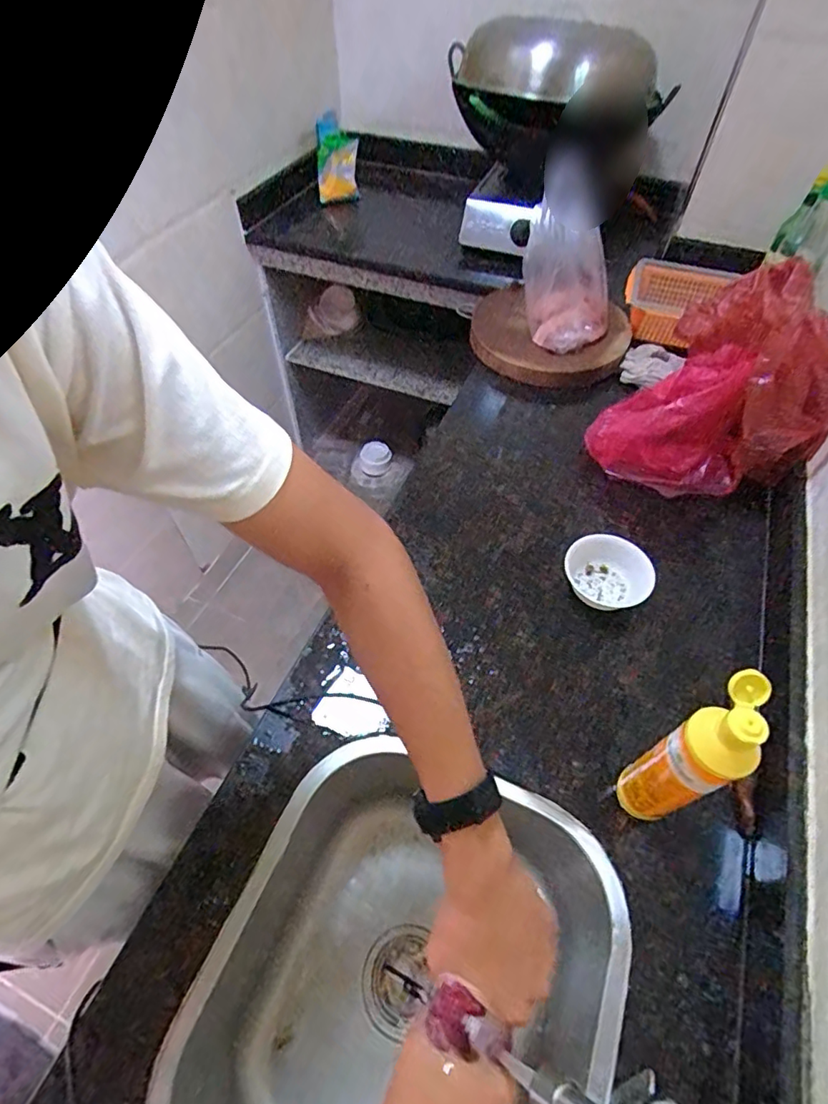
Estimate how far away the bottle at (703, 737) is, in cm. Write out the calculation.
Endpoints: (624, 811), (771, 685)
True size ≈ 17.5 cm
Size in pixels = sqrt((771 - 624)^2 + (811 - 685)^2) = 194 px
Focal length ≈ 540 px
Depth = focal length * true size / size in pixels = 540 * 17.5 / 194 = 48.7 cm
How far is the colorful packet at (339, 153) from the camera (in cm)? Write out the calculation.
Endpoints: (332, 112), (335, 203)
True size ≈ 24.3 cm
Size in pixels = sqrt((335 - 332)^2 + (203 - 112)^2) = 91 px
Depth = focal length * true size / size in pixels = 540 * 24.3 / 91 = 144.2 cm
